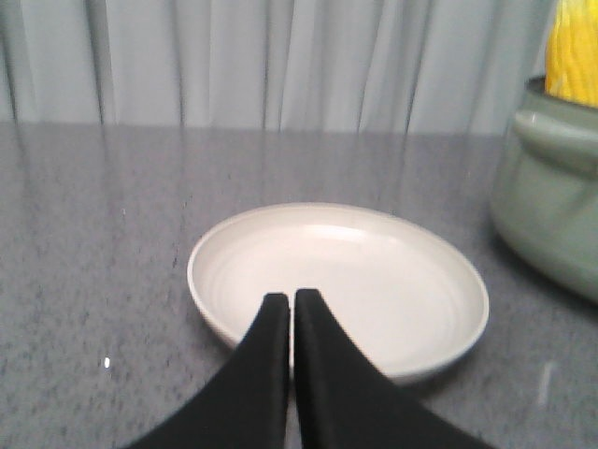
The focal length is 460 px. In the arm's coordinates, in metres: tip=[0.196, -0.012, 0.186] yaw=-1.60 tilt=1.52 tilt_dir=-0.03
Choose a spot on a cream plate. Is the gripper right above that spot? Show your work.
Cream plate: at (405, 295)
Spot straight below the gripper: below the image
Offset right in the image: about 0.092 m
Offset up in the image: about 0.170 m
Image right, in the arm's axes = (cos(yaw), sin(yaw)) = (cos(-1.60), sin(-1.60)) = (-0.029, -1.000)
Image up, in the arm's axes = (-sin(yaw), cos(yaw)) = (1.000, -0.029)
Move = offset right * image right + offset up * image up = 0.092 * (-0.029, -1.000) + 0.170 * (1.000, -0.029) = (0.167, -0.097) m
New position = tip + move = (0.196, -0.012) + (0.167, -0.097) = (0.363, -0.109) m
Distance to move = sqrt(0.167^2 + (-0.097)^2) = 0.193 m
Lined up (within 0.02 m)? 0.193 >= 0.02, so no
